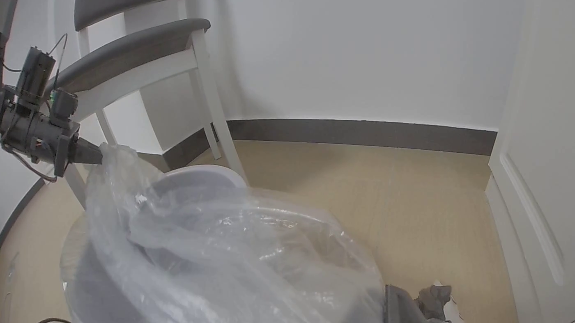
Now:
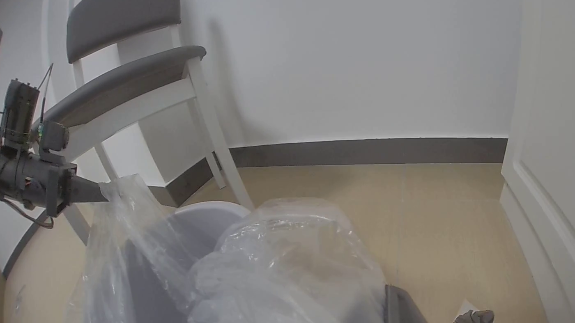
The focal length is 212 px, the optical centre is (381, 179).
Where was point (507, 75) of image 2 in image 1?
[506, 70]
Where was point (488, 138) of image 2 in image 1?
[479, 130]
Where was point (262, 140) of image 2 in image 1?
[260, 114]
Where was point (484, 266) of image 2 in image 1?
[460, 251]
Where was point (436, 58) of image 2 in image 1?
[436, 46]
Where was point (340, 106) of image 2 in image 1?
[338, 86]
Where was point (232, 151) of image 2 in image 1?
[230, 123]
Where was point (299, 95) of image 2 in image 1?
[299, 72]
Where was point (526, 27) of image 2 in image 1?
[524, 24]
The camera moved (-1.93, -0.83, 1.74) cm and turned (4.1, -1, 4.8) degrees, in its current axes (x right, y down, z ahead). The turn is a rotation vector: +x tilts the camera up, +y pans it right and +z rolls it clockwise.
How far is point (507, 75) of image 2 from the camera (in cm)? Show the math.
Same point in image 1: (506, 70)
Lens distortion: too large to triangulate
Depth by eye ≈ 52.6 cm
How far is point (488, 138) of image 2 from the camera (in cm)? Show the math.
Same point in image 1: (479, 130)
Lens distortion: too large to triangulate
Depth by eye ≈ 64.1 cm
